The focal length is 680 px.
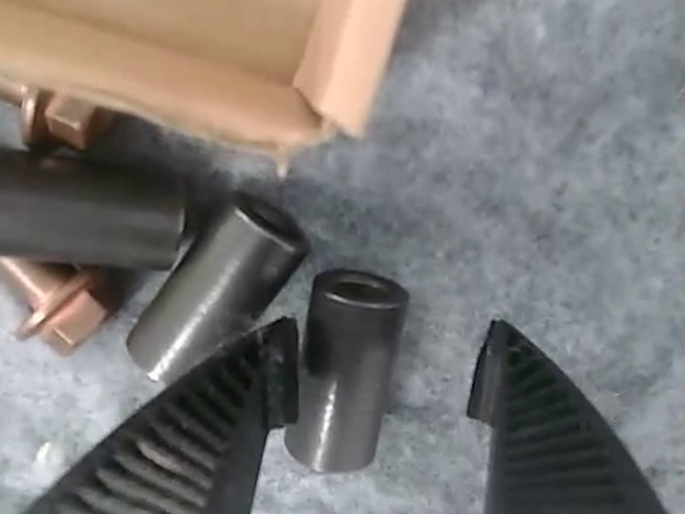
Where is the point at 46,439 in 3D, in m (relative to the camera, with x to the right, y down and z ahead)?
(-0.061, 0.037, 0.142)

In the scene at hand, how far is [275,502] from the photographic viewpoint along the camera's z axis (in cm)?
14.7

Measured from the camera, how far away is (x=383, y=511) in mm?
147

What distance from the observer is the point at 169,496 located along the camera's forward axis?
0.287 feet

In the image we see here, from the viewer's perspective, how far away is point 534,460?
94 mm

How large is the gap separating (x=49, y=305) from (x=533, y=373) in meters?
0.082

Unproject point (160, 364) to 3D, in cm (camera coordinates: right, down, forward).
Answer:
(-3.2, 1.9, 11.9)

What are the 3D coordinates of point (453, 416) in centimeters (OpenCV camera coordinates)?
(2.3, 3.3, 14.1)

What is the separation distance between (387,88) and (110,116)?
49mm

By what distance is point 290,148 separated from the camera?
8.2 cm

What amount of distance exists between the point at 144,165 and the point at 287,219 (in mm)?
29

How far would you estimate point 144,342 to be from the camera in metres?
0.120

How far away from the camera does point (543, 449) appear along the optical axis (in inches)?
3.80

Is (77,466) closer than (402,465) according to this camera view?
Yes

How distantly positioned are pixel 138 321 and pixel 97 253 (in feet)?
0.054

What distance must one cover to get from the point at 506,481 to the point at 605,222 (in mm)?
61

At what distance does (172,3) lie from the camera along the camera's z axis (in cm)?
11.7

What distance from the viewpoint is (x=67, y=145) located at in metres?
0.114

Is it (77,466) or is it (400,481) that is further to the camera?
(400,481)

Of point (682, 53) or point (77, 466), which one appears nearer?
point (77, 466)
